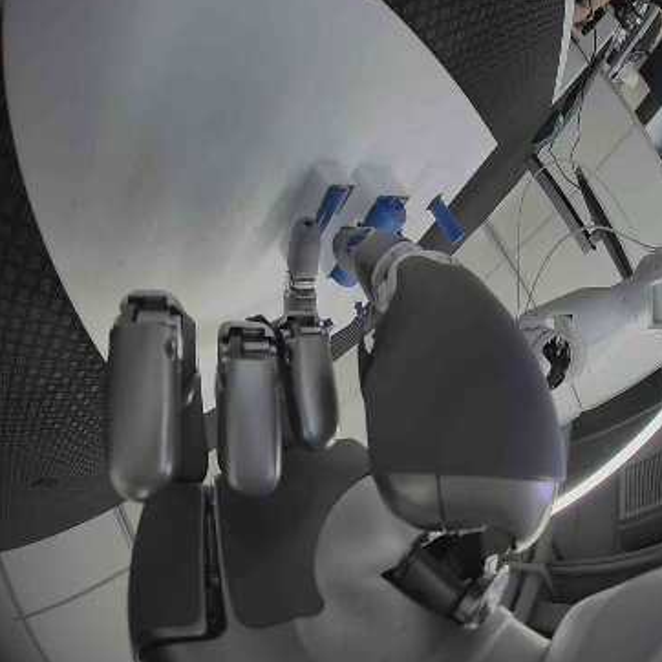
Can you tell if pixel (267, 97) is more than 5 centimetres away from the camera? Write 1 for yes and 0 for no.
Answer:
1
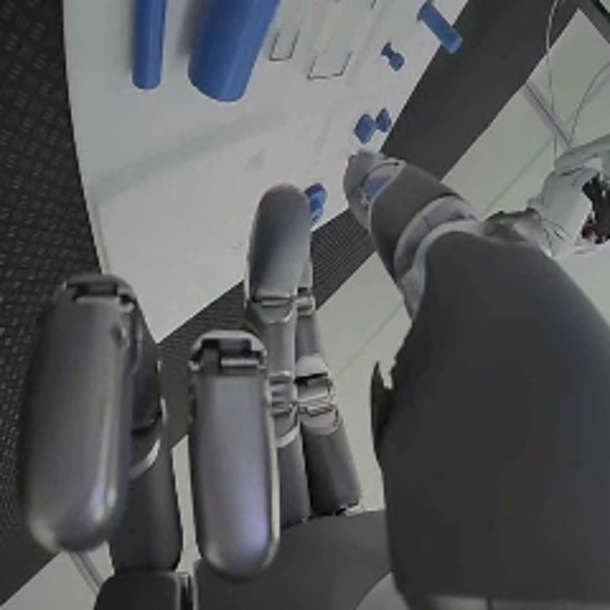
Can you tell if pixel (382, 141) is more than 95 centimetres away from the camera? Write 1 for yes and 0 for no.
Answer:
0
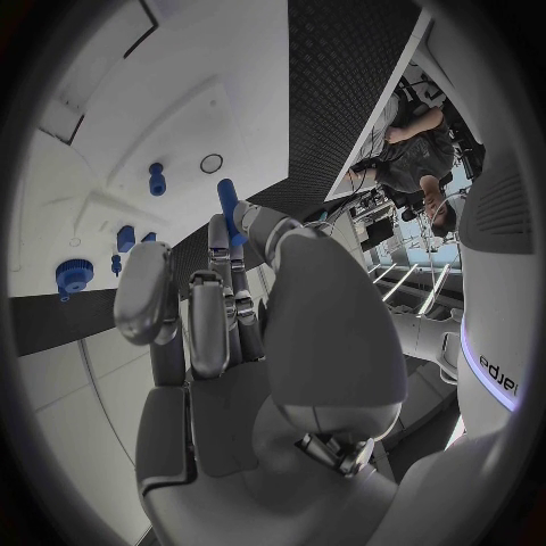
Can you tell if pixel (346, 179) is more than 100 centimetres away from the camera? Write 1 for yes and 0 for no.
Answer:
0
